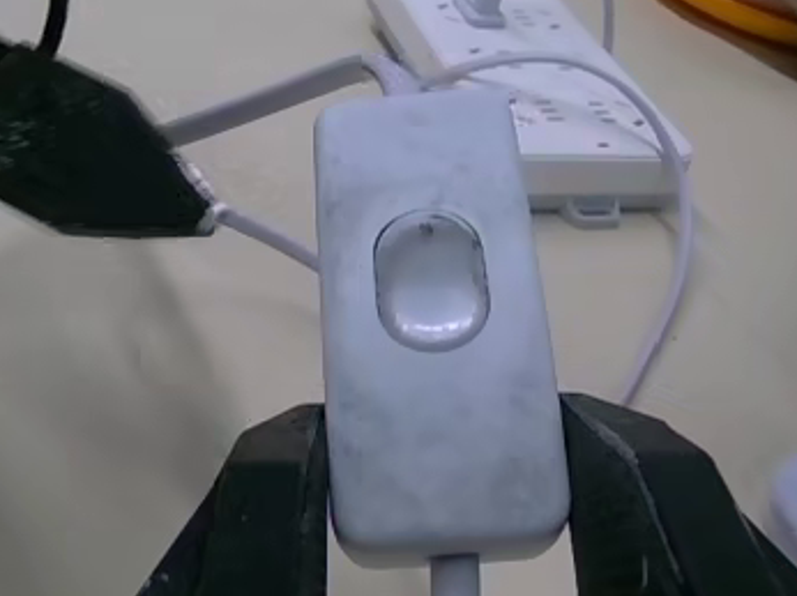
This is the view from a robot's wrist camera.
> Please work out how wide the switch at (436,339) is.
approximately 2.3 cm
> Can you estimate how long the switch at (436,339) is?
approximately 5.2 cm
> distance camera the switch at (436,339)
approximately 9.4 cm
